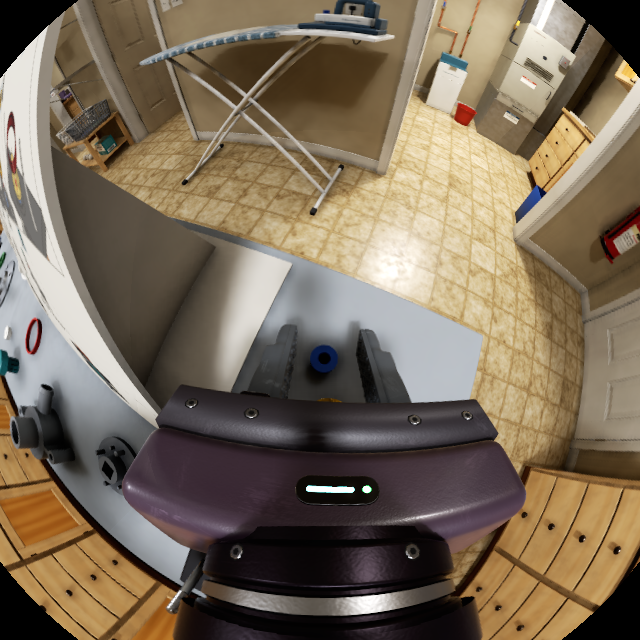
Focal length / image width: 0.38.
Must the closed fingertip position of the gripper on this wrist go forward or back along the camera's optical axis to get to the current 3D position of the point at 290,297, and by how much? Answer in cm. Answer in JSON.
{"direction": "forward", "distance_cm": 4.9}

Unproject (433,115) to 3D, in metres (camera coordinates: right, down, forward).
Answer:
(1.164, -2.097, 1.651)

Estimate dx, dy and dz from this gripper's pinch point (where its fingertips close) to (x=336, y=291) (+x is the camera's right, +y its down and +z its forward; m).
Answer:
(0.010, -0.039, 0.052)

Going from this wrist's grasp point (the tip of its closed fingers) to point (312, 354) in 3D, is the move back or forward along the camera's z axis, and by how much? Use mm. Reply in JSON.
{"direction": "forward", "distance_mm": 26}

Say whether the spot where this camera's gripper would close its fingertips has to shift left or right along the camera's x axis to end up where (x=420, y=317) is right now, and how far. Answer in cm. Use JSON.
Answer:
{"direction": "right", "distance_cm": 8.8}

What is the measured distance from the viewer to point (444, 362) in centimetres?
19.9

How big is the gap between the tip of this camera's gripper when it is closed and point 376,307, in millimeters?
71

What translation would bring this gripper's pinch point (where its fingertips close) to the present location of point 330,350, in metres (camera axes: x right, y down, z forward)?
(0.003, 0.011, 0.027)

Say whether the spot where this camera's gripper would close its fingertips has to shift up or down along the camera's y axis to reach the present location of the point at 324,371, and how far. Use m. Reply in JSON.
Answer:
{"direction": "down", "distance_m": 0.027}

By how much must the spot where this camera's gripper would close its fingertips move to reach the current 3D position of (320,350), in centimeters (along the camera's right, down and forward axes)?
(-0.5, 1.1, 2.7)

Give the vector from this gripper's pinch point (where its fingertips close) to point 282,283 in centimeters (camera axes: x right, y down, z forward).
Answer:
(-3.9, -4.6, 5.1)

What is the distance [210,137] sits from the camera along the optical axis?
136.5cm

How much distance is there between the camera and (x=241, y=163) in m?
1.285

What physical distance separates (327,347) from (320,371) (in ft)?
0.065

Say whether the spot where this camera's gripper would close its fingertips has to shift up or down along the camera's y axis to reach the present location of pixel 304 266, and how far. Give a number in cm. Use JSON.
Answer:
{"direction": "up", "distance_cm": 6.3}

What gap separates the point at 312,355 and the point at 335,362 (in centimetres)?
1.9

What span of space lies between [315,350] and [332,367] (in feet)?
0.062

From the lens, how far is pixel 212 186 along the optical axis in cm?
122.2

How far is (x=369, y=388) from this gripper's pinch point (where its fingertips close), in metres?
0.055

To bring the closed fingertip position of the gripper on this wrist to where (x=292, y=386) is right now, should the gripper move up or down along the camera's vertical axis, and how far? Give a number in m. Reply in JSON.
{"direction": "down", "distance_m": 0.041}
